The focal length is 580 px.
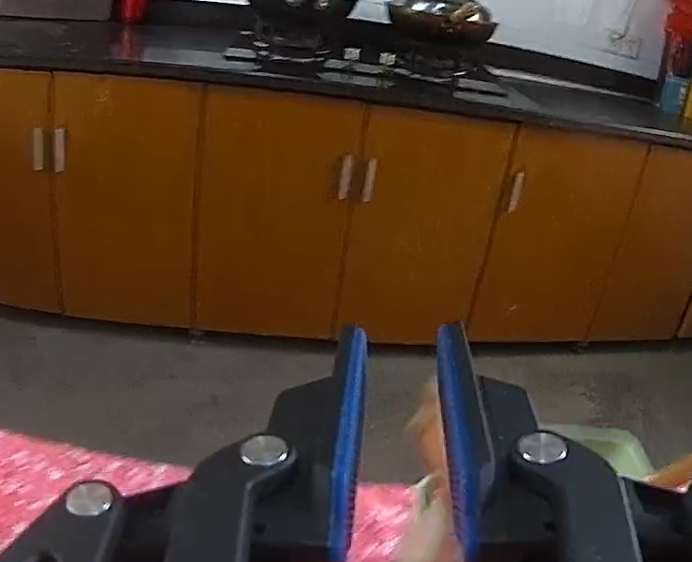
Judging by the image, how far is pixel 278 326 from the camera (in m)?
1.597

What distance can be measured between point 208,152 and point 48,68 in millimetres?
453

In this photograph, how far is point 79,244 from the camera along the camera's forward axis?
1.409 m

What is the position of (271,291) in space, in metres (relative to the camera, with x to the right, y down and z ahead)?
(-0.200, 0.031, 1.535)

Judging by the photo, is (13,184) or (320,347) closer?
(13,184)

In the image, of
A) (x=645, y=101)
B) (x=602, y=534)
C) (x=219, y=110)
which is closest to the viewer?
(x=602, y=534)

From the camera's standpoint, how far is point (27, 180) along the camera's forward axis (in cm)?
130.1

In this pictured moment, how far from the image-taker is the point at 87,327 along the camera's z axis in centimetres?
158.1

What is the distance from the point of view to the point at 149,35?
1.456 metres

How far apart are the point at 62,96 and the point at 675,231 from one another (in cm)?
177.5

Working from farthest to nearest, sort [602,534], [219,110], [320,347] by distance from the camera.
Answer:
[320,347]
[219,110]
[602,534]

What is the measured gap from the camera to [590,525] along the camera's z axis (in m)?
0.064

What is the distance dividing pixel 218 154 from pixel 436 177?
54.2cm

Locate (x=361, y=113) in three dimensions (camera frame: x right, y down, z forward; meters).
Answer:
(0.035, -0.391, 1.313)

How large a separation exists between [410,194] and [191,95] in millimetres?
592

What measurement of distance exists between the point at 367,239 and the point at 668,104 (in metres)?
1.250

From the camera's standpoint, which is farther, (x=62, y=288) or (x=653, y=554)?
(x=62, y=288)

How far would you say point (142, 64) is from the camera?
1.202 m

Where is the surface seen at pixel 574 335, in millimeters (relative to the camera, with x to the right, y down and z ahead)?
(727, 191, 1749)

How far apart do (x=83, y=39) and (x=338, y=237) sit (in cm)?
87.1

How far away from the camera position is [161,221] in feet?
4.588

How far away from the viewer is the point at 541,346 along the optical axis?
183.1cm

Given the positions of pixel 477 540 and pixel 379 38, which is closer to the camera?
pixel 477 540
